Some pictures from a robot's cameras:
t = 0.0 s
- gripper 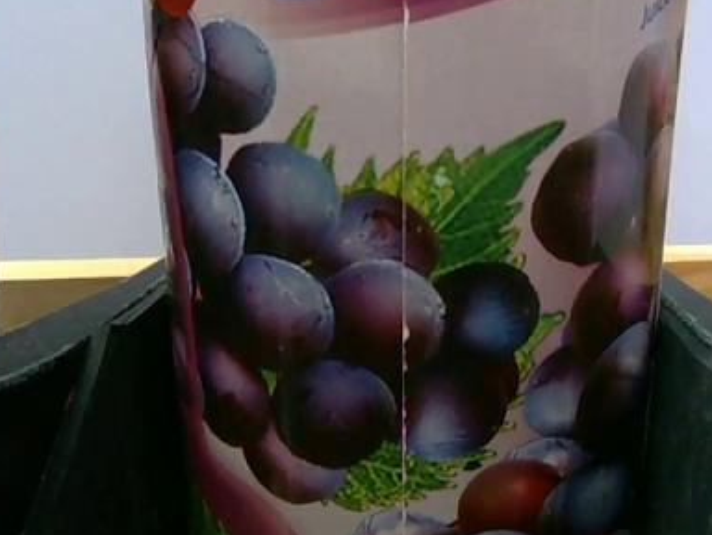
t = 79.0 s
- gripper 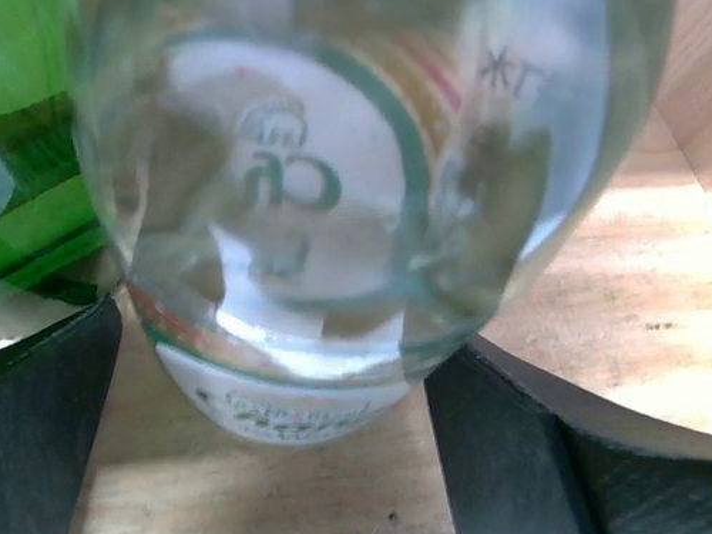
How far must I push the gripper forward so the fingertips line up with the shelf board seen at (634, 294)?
About 21mm.
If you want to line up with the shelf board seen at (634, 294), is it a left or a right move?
right
